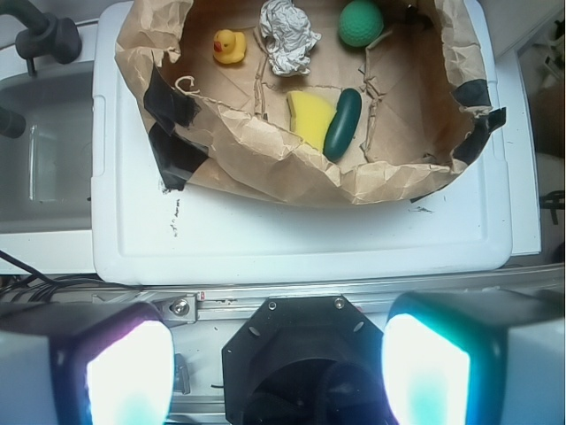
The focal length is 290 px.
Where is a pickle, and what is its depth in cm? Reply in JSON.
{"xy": [342, 124], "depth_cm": 26.2}
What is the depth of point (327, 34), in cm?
28.8
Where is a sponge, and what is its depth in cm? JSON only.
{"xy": [309, 116], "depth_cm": 26.3}
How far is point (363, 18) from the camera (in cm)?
25.8
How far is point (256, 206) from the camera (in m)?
0.29
